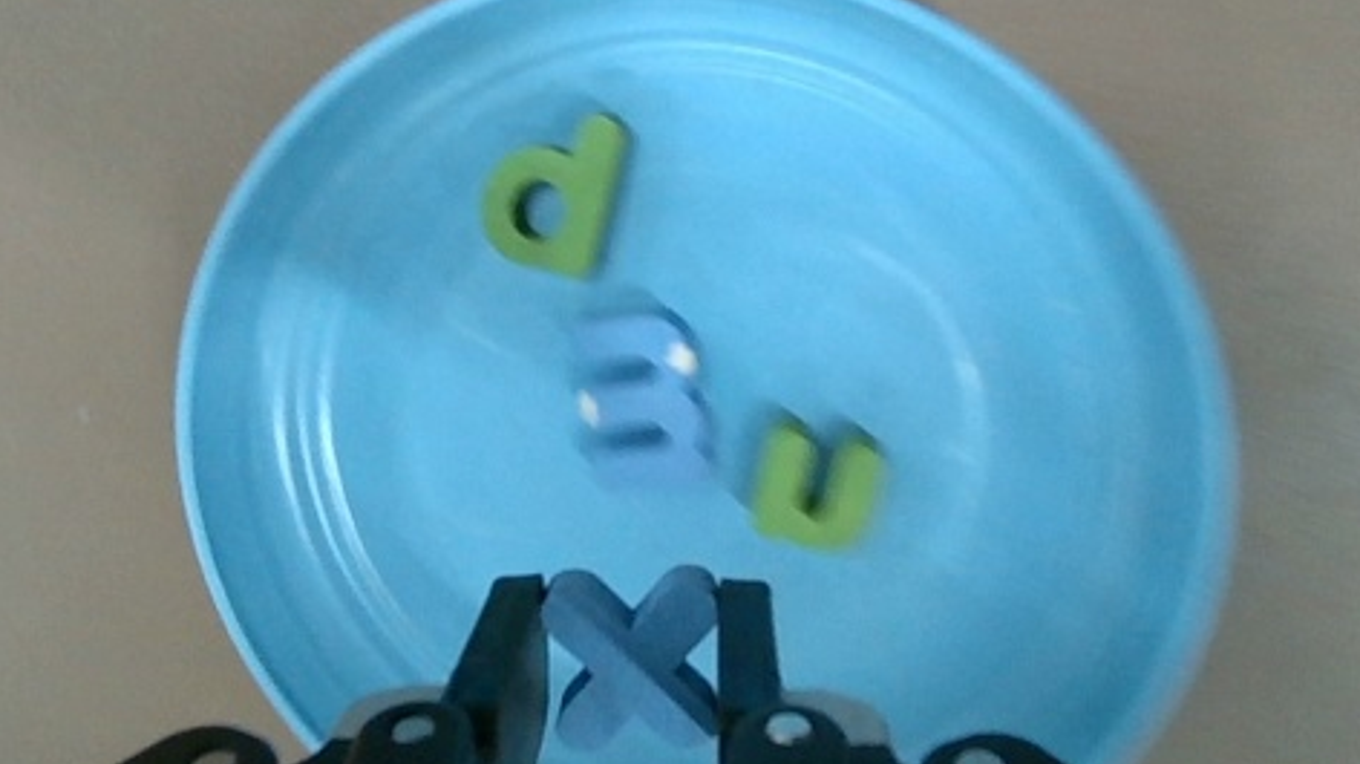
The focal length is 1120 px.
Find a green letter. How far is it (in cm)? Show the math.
Location: (583, 171)
Edges: (494, 170), (611, 202)
Size in pixels = √((611 - 494)² + (202 - 170)²) = 121 px
True size ≈ 2.4 cm
Depth = focal length × true size / size in pixels = 1120 × 2.4 / 121 = 22.2 cm
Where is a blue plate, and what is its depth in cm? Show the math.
Location: (903, 252)
Edges: (186, 332), (1222, 381)
Size in pixels = √((1222 - 186)² + (381 - 332)²) = 1037 px
True size ≈ 19.3 cm
Depth = focal length × true size / size in pixels = 1120 × 19.3 / 1037 = 20.8 cm
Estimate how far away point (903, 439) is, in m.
0.226
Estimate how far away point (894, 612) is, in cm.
23.5
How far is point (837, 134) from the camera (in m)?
0.208
